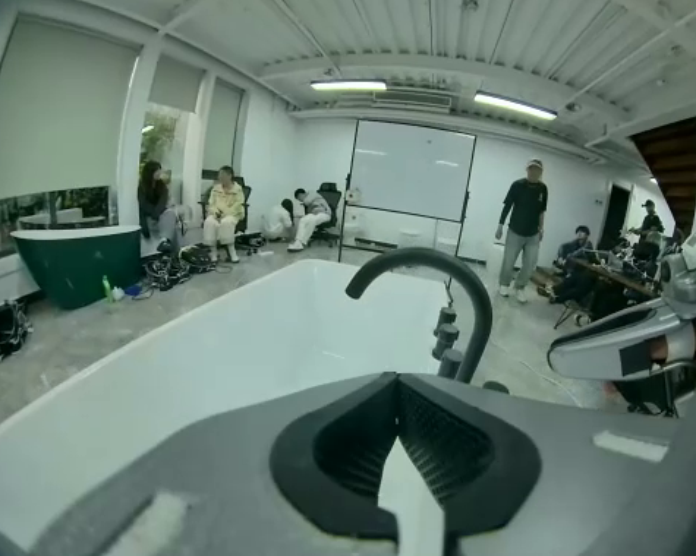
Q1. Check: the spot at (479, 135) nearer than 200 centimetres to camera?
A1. No.

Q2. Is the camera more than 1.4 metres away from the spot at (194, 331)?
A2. No.

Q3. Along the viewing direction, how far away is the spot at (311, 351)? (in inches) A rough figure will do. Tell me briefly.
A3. The depth of the spot at (311, 351) is 43 inches.

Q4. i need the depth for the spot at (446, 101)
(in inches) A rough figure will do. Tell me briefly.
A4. The camera sees the spot at (446, 101) at a depth of 98 inches.

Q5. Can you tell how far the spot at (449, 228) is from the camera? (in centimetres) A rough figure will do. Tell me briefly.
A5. The z-distance from the camera to the spot at (449, 228) is 354 centimetres.

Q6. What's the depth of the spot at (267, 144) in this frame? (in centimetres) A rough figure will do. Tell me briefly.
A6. The estimated depth of the spot at (267, 144) from the camera is 359 centimetres.

